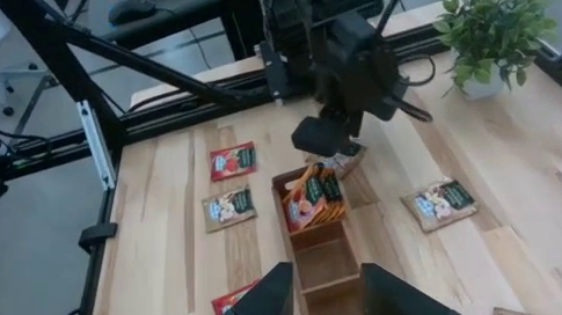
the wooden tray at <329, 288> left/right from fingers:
Right by 3.0 cm.
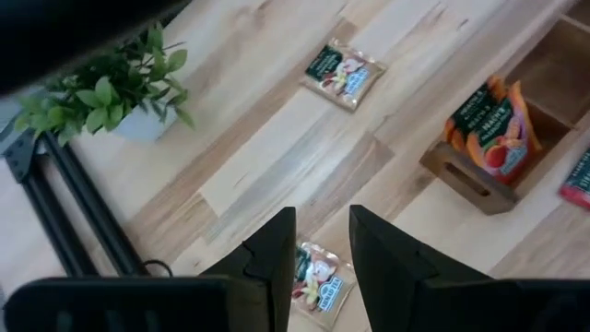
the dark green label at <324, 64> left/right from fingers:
Right by 2.1 cm.
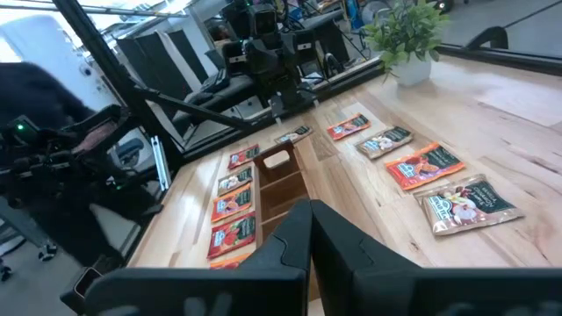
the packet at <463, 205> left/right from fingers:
Right by 17.2 cm.
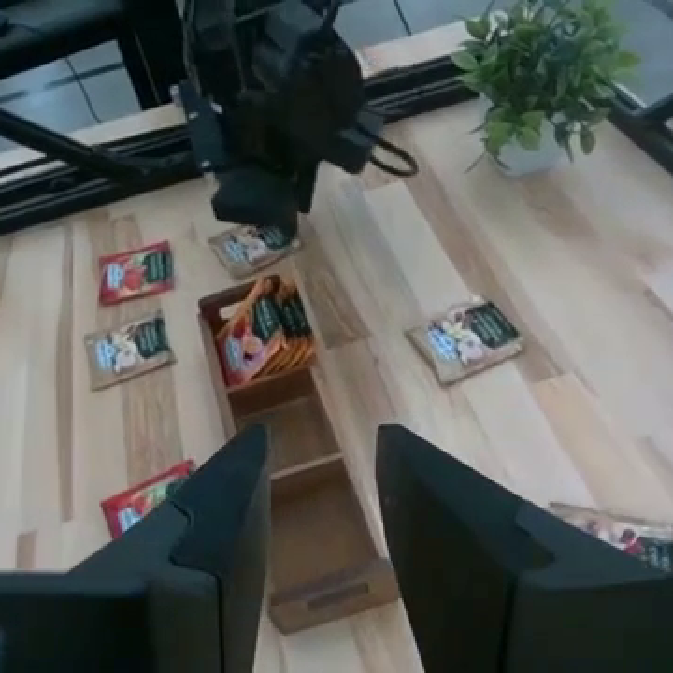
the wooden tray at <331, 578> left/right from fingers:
Right by 2.6 cm.
